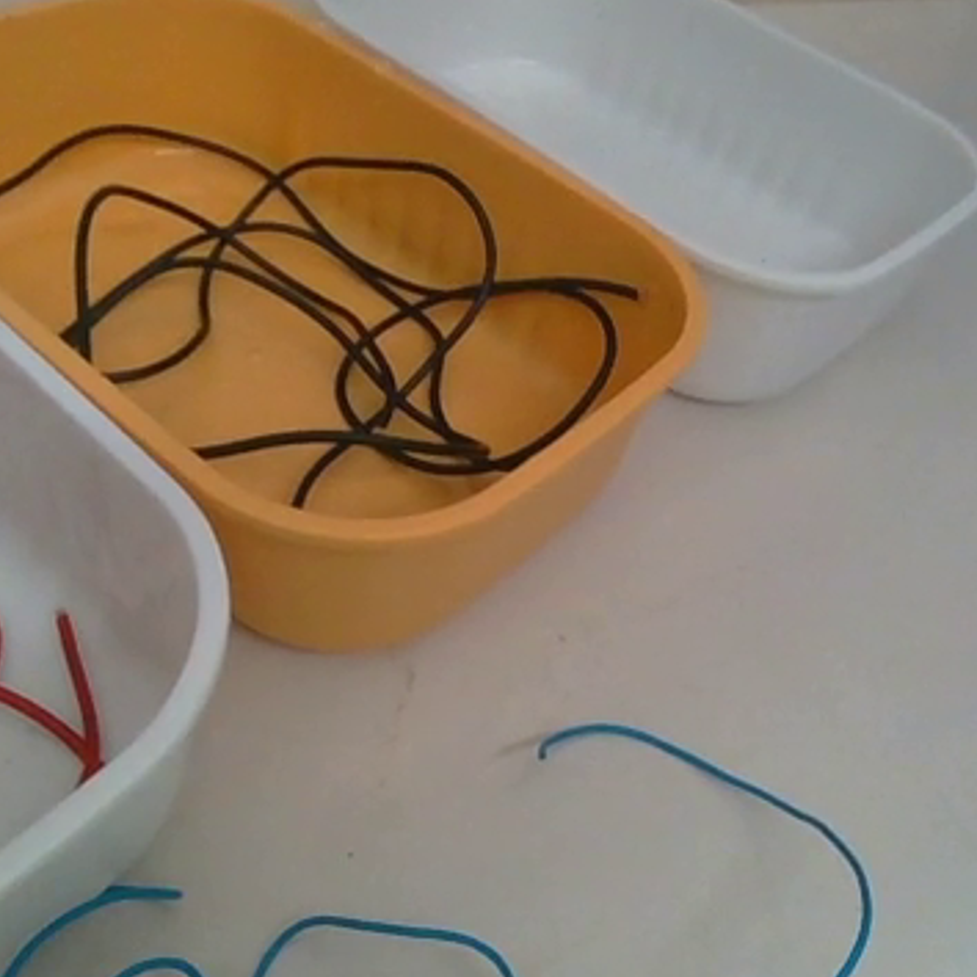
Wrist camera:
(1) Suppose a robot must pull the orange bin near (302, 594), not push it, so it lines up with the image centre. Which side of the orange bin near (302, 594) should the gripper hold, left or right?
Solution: Right
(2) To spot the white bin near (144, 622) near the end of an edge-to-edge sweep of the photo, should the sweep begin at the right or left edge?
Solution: Right
